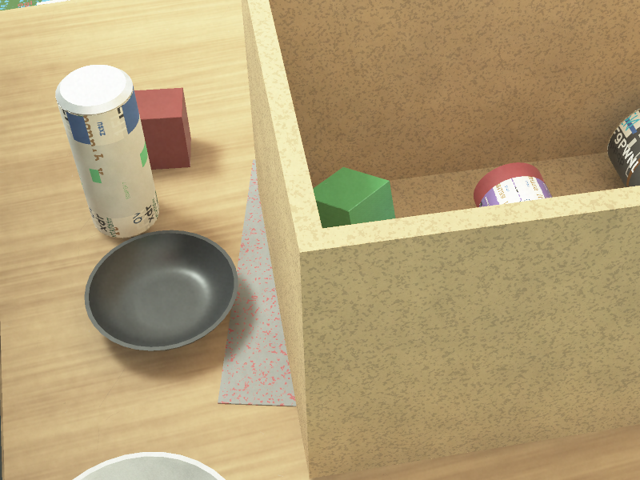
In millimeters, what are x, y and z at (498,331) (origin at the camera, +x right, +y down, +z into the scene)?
(95, 49, 468)

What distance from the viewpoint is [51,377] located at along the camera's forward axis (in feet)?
2.003

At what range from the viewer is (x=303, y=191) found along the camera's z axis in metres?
0.417

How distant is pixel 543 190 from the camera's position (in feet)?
2.131

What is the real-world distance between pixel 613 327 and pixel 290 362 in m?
0.211

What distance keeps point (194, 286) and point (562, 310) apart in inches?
11.51

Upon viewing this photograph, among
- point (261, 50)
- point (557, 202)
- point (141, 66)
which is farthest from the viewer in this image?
point (141, 66)

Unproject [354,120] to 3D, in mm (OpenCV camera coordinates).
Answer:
(26, -91, 672)

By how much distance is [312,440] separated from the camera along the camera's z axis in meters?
0.521

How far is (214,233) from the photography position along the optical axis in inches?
27.44

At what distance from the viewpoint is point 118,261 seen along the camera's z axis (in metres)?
0.655

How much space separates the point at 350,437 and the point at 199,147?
0.331 metres

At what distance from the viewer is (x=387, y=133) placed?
2.256 feet

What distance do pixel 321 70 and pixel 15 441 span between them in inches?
12.86

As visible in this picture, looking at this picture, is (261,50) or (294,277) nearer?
(294,277)

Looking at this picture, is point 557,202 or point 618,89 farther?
point 618,89

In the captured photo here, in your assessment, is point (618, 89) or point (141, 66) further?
point (141, 66)

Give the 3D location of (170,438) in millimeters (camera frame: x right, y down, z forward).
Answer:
(-98, 130, 579)

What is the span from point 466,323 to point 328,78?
251 millimetres

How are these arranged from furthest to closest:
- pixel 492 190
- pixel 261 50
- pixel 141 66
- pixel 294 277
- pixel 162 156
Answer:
pixel 141 66 → pixel 162 156 → pixel 492 190 → pixel 261 50 → pixel 294 277

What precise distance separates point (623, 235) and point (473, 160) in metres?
0.310

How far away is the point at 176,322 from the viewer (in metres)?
0.633

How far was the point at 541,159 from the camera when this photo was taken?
0.740 metres
